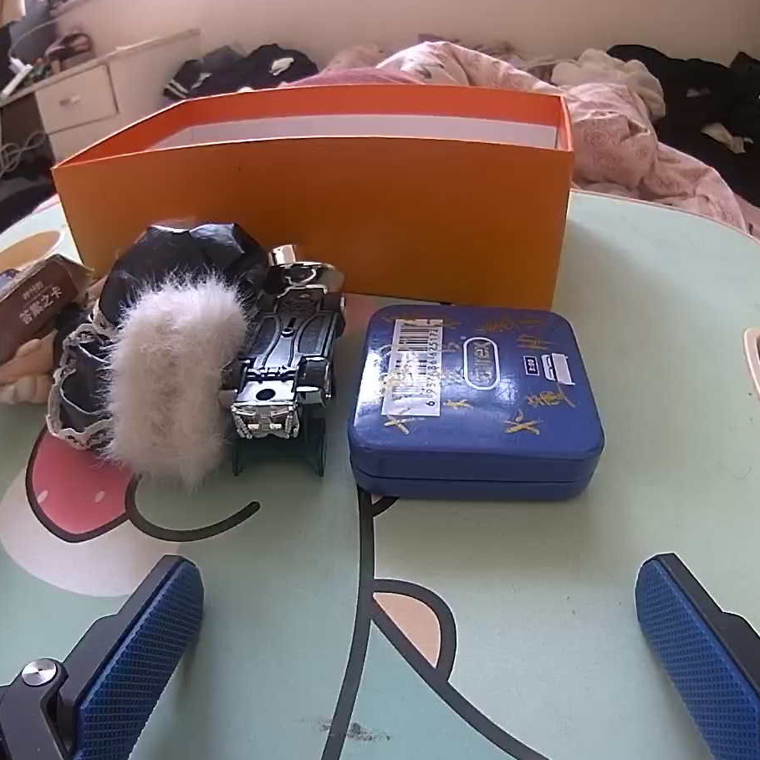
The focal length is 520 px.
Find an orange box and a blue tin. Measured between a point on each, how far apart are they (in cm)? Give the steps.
Orange box: at (436, 193), depth ≈ 17.7 cm
Blue tin: at (477, 405), depth ≈ 13.2 cm
Offset in the image plane ≈ 7.9 cm
Depth offset = 17.7 − 13.2 = 4.5 cm
Straight-line distance = √(offset in the image plane² + depth offset²) = √(7.9² + 4.5²) = 9.1 cm
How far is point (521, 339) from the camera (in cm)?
15.2
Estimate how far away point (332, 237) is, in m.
0.20
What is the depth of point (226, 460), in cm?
14.6
